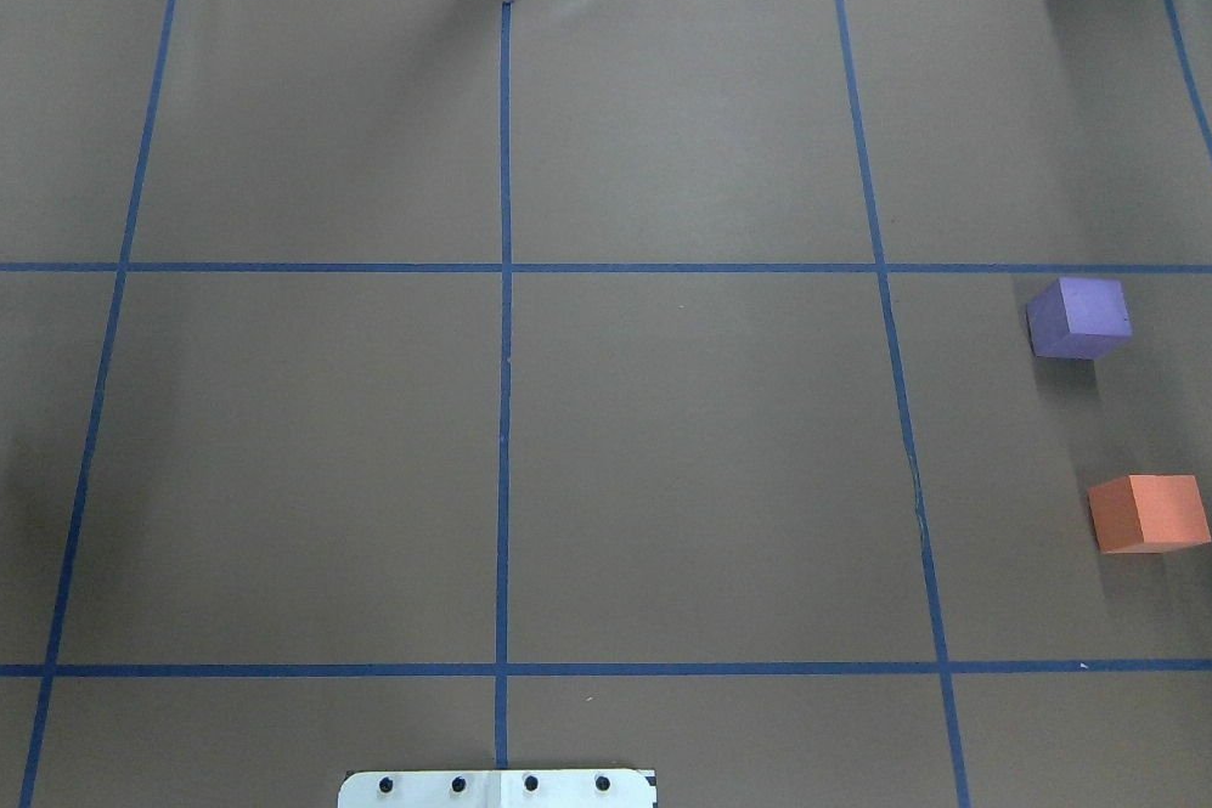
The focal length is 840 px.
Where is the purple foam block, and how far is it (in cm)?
(1074, 317), 82.2 cm
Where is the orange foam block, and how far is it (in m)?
(1132, 514), 0.755 m
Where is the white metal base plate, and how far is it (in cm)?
(505, 789), 71.0 cm
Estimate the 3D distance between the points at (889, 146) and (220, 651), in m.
0.883
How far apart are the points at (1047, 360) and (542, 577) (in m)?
0.561
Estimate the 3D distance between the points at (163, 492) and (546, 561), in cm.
37.5
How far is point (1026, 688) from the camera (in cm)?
76.1
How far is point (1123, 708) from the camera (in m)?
0.755
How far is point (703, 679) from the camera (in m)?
0.759
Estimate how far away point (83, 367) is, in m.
0.855
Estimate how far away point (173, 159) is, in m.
0.940
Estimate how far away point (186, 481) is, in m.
0.818
